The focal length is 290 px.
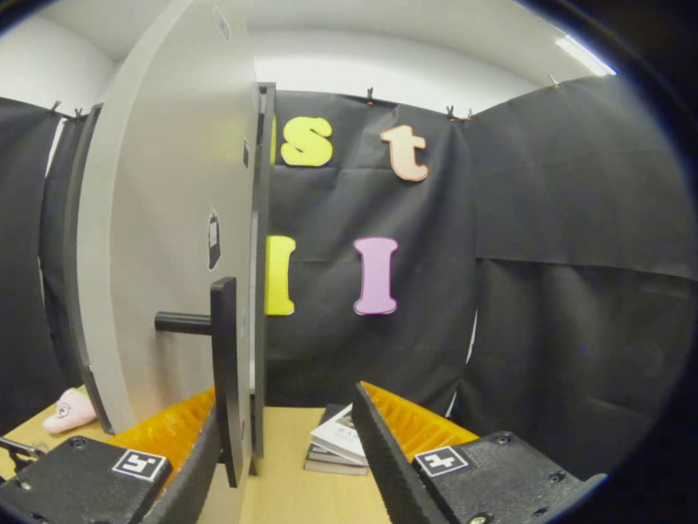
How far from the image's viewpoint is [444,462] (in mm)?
69

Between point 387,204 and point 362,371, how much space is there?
68.0 cm

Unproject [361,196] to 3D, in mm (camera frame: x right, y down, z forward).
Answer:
(51, -254, 954)

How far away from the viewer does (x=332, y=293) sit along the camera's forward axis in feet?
3.091

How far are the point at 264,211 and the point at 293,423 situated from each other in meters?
0.731

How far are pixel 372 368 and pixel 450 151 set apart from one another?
99.5 cm

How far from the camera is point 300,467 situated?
0.517m

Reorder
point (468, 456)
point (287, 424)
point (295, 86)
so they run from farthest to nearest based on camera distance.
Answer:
point (295, 86), point (287, 424), point (468, 456)

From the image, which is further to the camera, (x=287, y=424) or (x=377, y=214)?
(x=377, y=214)

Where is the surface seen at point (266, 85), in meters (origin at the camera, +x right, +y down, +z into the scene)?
(-0.120, -0.361, 0.393)

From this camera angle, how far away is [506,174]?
0.878m

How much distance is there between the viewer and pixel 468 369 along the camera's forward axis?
99.6cm

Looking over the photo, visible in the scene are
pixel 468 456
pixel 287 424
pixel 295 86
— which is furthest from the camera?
pixel 295 86

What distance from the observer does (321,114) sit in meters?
0.937

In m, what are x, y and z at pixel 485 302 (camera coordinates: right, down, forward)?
(0.532, 0.160, 0.983)

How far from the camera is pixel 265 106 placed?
1.289 feet

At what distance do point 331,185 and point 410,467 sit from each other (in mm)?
963

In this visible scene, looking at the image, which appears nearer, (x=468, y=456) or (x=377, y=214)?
(x=468, y=456)

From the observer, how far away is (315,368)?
0.933m

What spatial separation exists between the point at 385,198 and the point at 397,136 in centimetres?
29.7

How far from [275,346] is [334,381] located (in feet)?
0.873

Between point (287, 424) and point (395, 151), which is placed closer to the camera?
point (287, 424)

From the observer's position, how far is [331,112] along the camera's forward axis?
3.098 ft
